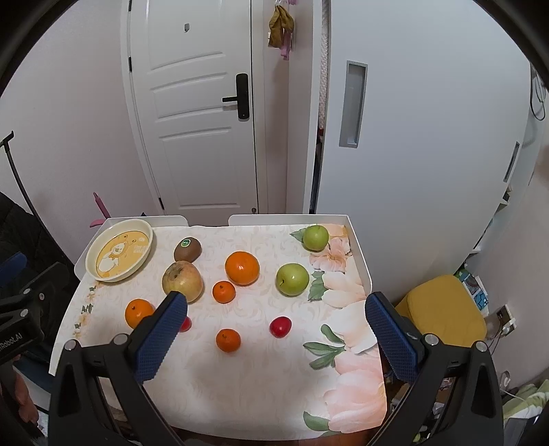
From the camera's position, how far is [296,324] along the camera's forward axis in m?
0.307

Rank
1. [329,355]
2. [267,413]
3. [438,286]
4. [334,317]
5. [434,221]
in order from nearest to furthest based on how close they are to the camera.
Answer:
1. [267,413]
2. [329,355]
3. [334,317]
4. [434,221]
5. [438,286]

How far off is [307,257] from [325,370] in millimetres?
222

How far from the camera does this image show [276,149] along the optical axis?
1.182m

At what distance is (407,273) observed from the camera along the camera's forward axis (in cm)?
76.5

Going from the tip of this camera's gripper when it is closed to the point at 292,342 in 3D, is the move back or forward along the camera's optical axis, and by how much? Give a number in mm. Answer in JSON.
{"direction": "forward", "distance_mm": 155}

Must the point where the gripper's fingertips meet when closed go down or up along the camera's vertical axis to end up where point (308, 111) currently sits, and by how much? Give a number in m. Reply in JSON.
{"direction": "up", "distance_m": 0.297}

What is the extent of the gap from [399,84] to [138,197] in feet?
4.870

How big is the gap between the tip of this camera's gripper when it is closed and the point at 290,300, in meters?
0.226

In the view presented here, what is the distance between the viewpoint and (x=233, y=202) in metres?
1.449

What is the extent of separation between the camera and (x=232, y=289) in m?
0.332

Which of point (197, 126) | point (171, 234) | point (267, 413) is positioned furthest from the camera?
point (197, 126)

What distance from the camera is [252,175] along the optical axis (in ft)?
4.283

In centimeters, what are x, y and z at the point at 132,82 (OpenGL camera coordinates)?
(-85.9, 92.0, -79.3)

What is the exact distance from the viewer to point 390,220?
22.14 inches

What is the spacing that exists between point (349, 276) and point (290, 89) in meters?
0.772

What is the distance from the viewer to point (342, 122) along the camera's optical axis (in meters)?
0.380

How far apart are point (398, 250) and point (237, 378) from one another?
0.661 m

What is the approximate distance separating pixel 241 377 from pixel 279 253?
24.7 cm

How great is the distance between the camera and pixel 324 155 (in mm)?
436

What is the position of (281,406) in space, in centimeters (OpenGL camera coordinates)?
(0.9, -22.8, -21.1)

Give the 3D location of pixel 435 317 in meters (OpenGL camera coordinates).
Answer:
(0.608, -0.313, -0.578)

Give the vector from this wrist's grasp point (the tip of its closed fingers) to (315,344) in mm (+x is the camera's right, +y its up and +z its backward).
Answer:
(59, -128, -150)

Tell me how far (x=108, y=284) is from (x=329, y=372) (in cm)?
45.9

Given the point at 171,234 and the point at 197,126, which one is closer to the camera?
the point at 171,234

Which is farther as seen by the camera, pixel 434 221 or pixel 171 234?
pixel 434 221
